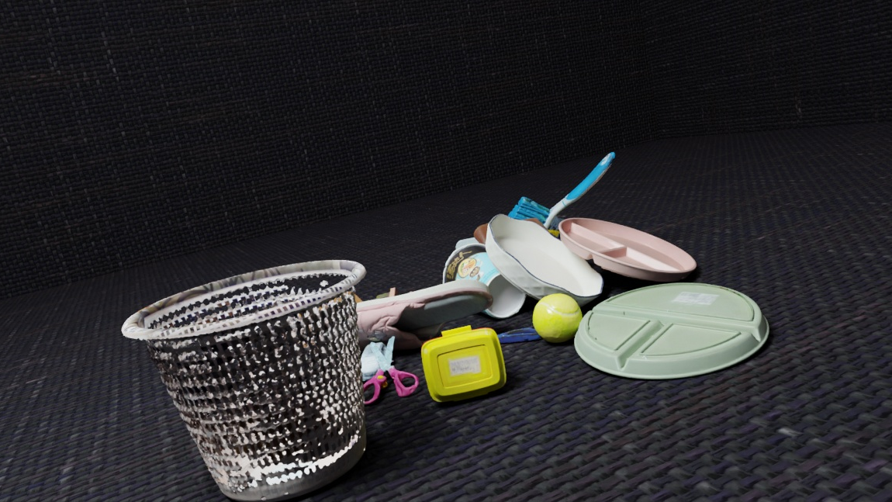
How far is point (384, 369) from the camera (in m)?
0.901
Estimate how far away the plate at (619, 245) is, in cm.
115.8
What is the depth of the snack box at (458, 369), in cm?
83.8
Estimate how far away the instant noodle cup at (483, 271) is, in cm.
113.3
